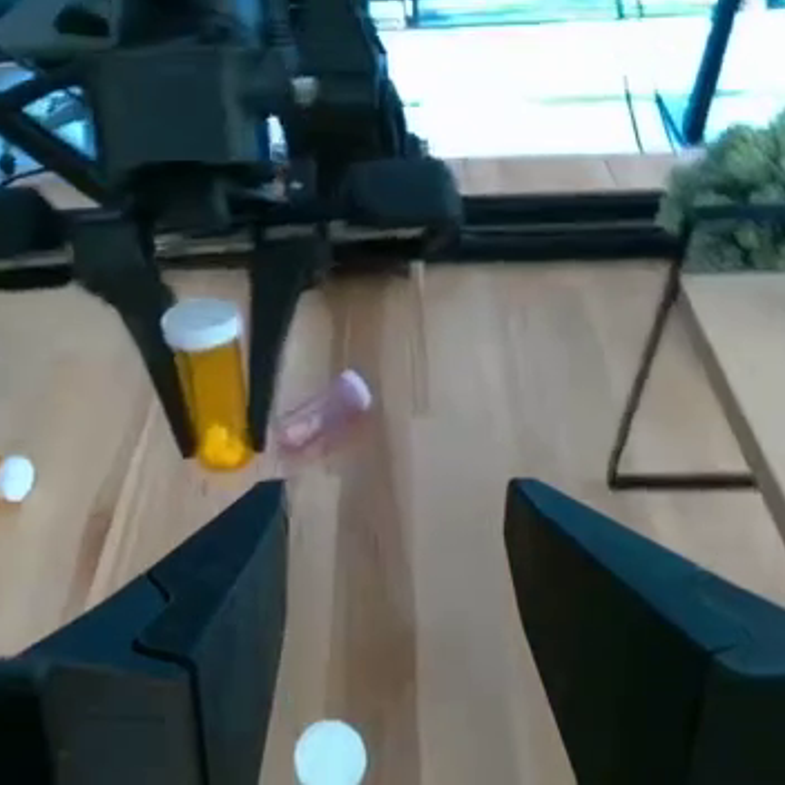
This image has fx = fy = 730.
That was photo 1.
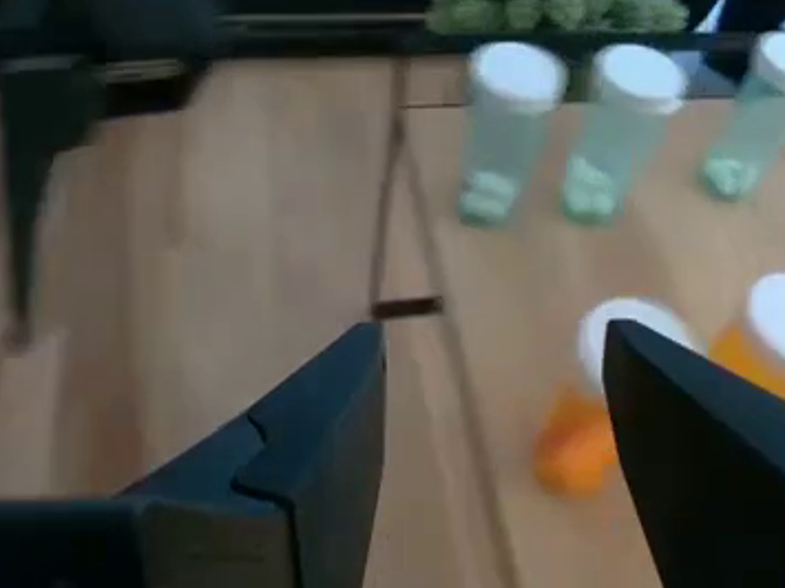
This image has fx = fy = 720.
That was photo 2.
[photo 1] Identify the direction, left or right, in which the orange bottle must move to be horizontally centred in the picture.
Right
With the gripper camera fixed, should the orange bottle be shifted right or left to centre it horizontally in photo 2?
Left
